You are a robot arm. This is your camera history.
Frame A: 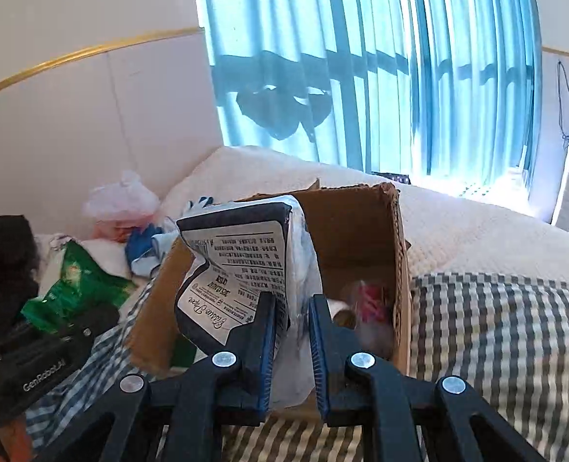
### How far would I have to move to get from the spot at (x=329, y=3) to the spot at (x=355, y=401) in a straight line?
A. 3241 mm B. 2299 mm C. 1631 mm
C

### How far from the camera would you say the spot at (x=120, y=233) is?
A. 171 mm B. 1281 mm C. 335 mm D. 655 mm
D

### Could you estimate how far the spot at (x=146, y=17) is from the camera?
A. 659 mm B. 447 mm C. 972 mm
A

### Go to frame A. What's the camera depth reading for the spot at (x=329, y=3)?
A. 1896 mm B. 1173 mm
B

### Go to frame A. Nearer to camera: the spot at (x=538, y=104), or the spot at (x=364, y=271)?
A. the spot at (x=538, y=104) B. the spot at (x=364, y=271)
B

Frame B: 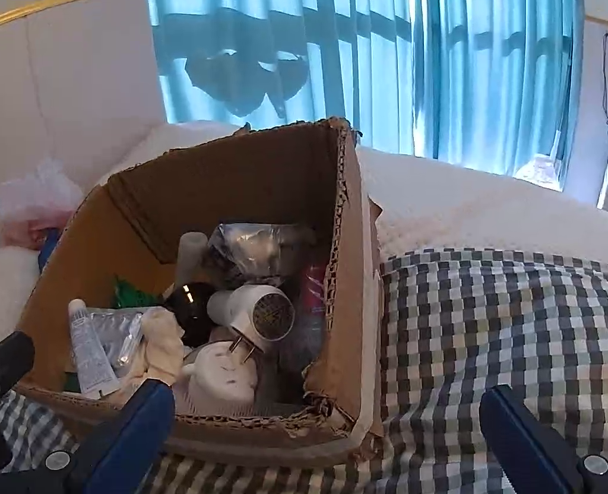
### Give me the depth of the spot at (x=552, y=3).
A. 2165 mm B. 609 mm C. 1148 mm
C

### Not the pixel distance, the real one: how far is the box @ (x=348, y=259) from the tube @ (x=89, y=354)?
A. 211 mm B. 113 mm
A

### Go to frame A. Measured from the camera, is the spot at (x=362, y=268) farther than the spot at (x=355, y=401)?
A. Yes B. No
A

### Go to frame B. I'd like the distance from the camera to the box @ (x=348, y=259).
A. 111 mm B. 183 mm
B

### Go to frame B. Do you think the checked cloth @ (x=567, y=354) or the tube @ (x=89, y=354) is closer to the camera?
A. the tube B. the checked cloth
B

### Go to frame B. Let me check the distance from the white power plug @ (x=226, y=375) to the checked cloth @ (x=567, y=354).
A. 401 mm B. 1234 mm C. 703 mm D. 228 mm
D

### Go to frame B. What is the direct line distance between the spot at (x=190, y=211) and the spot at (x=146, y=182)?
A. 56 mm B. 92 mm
A

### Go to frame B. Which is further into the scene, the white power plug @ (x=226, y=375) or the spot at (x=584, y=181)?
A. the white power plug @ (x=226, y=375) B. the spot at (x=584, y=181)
B

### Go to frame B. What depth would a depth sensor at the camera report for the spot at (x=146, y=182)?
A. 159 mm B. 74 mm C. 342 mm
C

